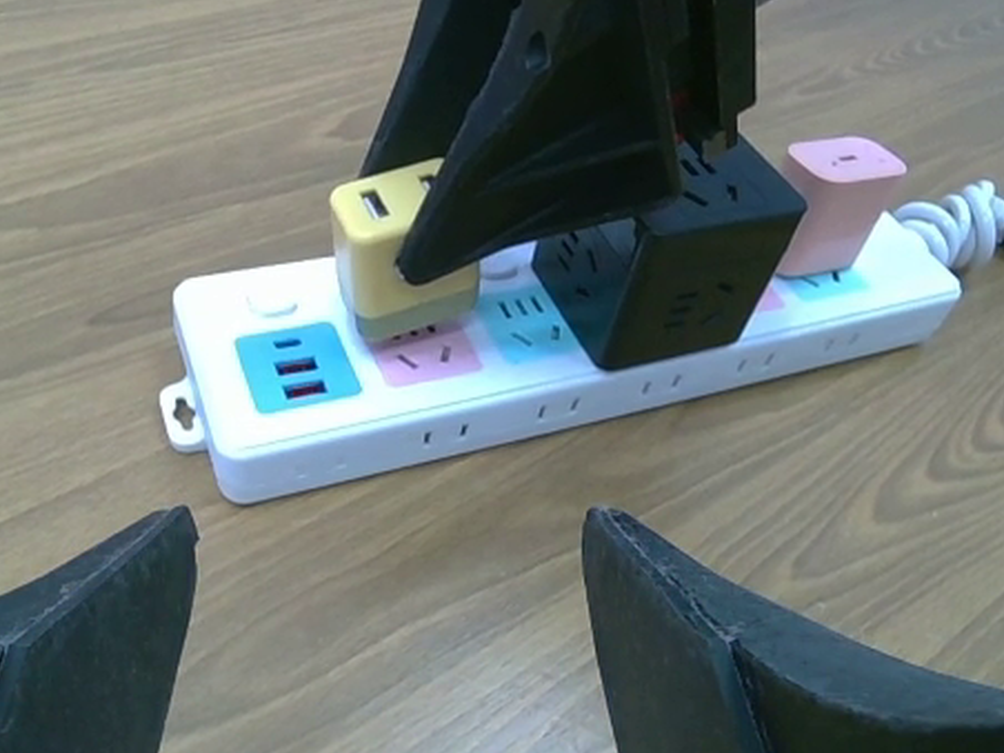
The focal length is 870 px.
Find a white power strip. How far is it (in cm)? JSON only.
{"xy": [325, 407], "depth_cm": 26.8}
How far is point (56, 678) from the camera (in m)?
0.095
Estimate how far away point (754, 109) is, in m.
0.473
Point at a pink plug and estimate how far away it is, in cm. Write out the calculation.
Position in the image: (849, 174)
Edges: (839, 270), (845, 139)
Size in pixels = sqrt((845 - 839)**2 + (270 - 139)**2) = 131 px
True size ~ 4.9 cm
Distance from the camera = focal length * true size / size in pixels = 870 * 4.9 / 131 = 32.5 cm
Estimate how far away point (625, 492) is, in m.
0.299
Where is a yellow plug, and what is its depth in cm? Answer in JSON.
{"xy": [376, 207], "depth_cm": 24.6}
